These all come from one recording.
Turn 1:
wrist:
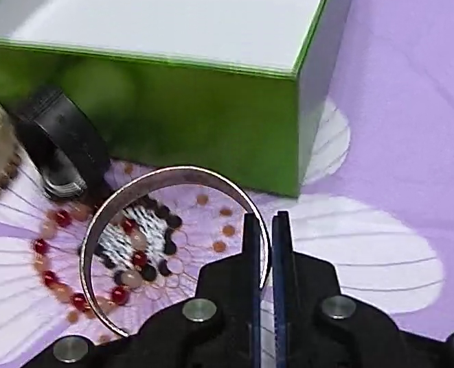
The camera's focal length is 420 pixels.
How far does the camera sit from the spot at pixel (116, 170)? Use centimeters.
Maybe 21.9 cm.
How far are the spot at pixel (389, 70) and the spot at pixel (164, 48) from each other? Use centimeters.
It comes to 15.0 cm.
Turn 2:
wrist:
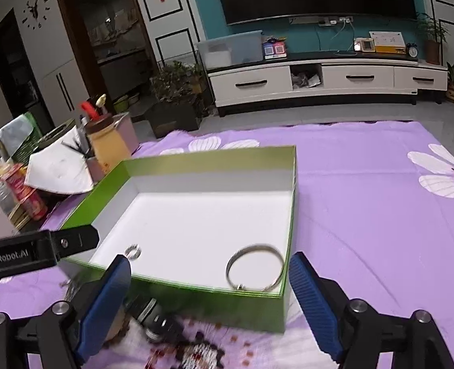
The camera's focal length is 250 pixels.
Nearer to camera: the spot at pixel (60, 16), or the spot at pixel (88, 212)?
The spot at pixel (88, 212) is closer to the camera.
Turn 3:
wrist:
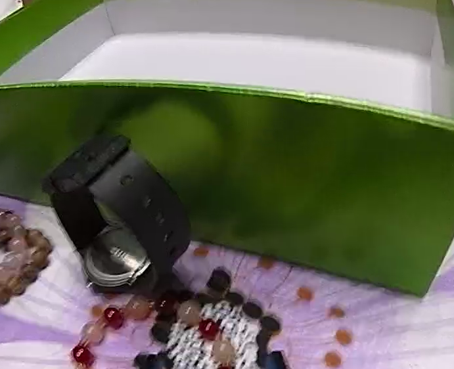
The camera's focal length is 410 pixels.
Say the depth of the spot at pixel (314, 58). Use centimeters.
That's 26.8 cm.
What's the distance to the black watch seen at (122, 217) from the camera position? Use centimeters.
10.7 cm, roughly.
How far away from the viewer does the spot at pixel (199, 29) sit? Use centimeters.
The depth is 31.9 cm.
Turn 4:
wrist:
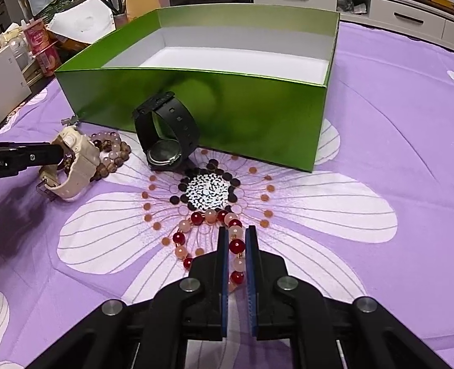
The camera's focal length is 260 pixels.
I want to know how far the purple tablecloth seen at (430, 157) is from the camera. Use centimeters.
18.0 cm, roughly.
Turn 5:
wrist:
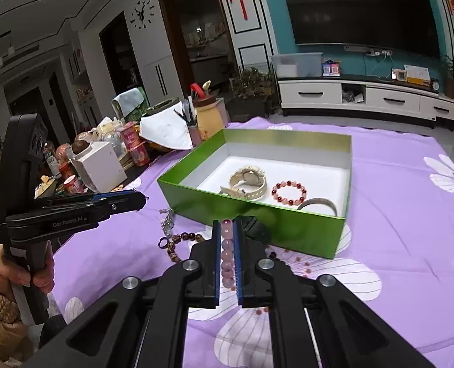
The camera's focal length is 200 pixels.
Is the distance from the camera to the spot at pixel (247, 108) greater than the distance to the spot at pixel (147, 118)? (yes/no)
Yes
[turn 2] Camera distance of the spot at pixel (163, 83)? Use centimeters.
Roughly 189.5 cm.
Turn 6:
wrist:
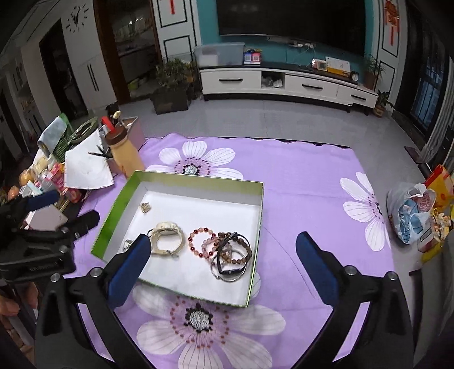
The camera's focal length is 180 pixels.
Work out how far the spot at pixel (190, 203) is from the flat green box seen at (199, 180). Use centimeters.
~7.0 cm
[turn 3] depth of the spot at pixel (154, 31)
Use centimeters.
The depth is 33.6 cm.
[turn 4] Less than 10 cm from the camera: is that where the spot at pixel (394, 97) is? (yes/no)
No
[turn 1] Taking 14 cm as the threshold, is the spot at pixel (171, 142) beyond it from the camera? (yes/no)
Yes
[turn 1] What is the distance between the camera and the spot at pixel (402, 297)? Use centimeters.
16.0 cm, roughly.
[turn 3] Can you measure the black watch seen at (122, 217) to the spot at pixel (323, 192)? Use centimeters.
Estimated: 5.8 cm.
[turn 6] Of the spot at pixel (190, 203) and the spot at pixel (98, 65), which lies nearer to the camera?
The spot at pixel (190, 203) sits closer.
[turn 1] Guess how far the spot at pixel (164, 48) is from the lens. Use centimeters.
Looks like 27.5 cm.
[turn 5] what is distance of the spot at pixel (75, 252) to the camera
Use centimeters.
30.3 cm.
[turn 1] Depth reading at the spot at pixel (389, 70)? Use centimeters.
Looks like 24.2 cm.
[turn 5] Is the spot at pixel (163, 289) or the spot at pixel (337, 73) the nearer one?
The spot at pixel (163, 289), it seems.
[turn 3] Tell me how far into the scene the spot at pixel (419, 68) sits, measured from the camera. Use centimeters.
25.0 cm, roughly.
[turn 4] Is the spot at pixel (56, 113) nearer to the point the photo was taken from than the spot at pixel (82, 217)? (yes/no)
No
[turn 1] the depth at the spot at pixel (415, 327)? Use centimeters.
Approximately 15.2 cm.
